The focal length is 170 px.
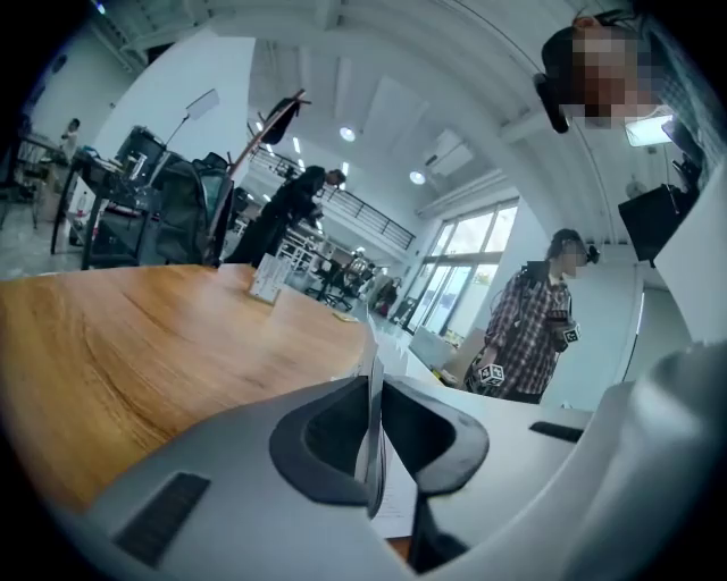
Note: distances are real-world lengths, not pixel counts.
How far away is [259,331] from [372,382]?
1.110 ft

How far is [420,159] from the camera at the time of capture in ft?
13.809

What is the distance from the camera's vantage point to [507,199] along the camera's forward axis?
3.335 meters

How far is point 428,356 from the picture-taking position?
2.730 meters

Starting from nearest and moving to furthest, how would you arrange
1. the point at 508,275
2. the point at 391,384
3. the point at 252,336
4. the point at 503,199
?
the point at 391,384
the point at 252,336
the point at 508,275
the point at 503,199

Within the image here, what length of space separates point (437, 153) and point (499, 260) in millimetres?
3246

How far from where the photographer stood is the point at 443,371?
233.1 cm

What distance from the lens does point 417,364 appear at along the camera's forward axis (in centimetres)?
73.1

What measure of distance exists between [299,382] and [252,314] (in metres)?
0.234

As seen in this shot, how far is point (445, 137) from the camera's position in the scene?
3170 millimetres

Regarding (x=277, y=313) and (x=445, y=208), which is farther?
(x=445, y=208)

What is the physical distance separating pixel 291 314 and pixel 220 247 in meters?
0.421

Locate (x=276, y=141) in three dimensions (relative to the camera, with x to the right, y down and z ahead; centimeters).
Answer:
(-50.7, -81.2, 69.2)

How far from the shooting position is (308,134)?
4074 mm

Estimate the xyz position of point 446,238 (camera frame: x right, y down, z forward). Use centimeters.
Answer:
(242.7, -162.2, 504.3)

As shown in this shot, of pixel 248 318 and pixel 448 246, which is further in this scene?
pixel 448 246

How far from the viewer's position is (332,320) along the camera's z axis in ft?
2.359
